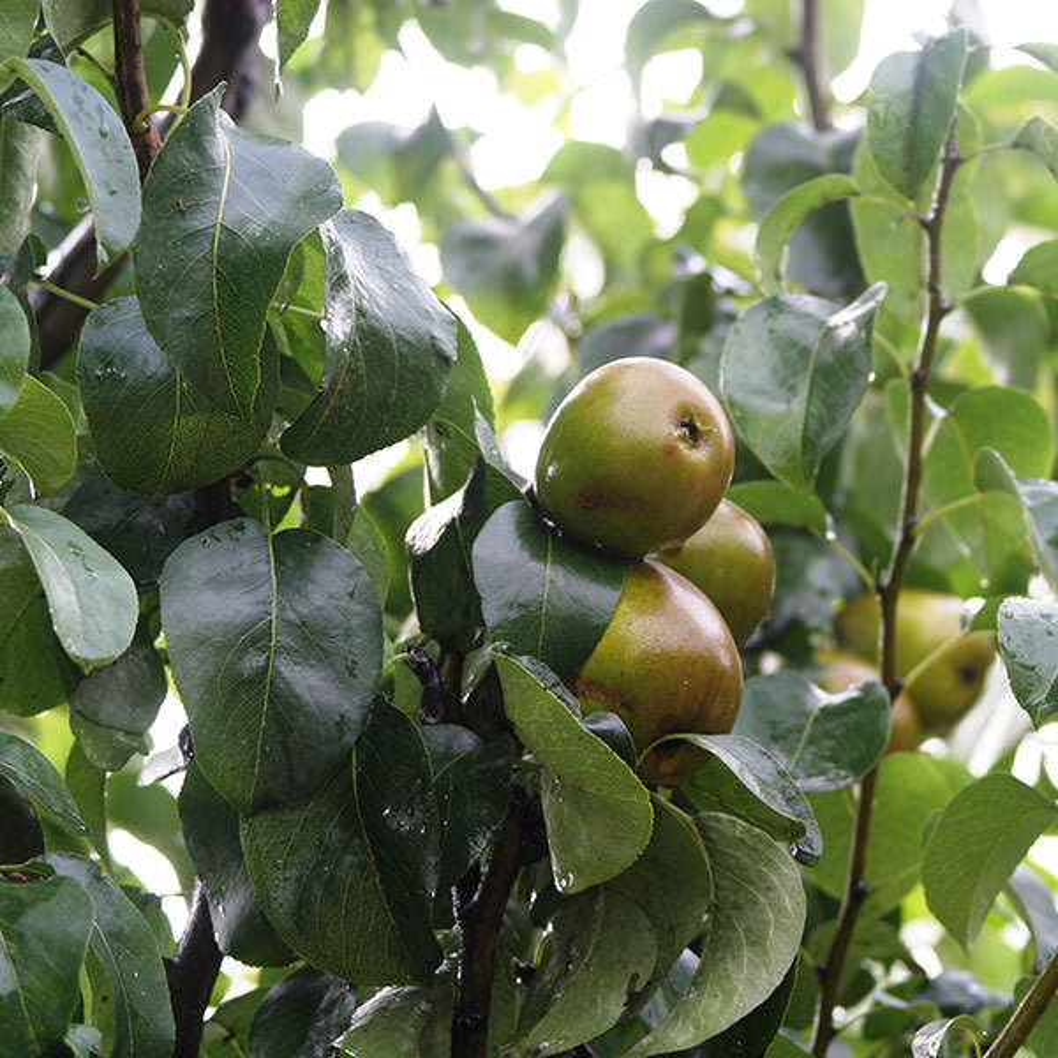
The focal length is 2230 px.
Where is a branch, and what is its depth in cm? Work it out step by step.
Location: (193, 976)
Opposite edges: (184, 1057), (201, 884)
Apparent size = sqrt((201 - 184)^2 + (1057 - 884)^2) = 174 px
Physical size: about 5.6 cm
Depth = focal length * physical size / apparent size = 2230 * 5.6 / 174 = 71.8 cm
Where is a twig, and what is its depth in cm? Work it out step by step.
Location: (484, 935)
Opposite edges: (459, 1055), (512, 787)
Apparent size = sqrt((512 - 459)^2 + (1055 - 787)^2) = 273 px
Physical size: about 8.2 cm
Depth = focal length * physical size / apparent size = 2230 * 8.2 / 273 = 67.0 cm
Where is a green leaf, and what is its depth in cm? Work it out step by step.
Location: (221, 245)
Opposite edges: (203, 390), (221, 87)
Apparent size = sqrt((221 - 203)^2 + (390 - 87)^2) = 304 px
Physical size: about 8.3 cm
Depth = focal length * physical size / apparent size = 2230 * 8.3 / 304 = 60.9 cm
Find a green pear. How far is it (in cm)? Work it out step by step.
Location: (663, 669)
Opposite edges: (653, 563), (676, 782)
Apparent size = sqrt((676 - 653)^2 + (782 - 563)^2) = 220 px
Physical size: about 6.7 cm
Depth = focal length * physical size / apparent size = 2230 * 6.7 / 220 = 67.9 cm
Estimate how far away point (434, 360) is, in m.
0.65
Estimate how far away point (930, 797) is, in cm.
92.1
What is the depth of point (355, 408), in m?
0.64
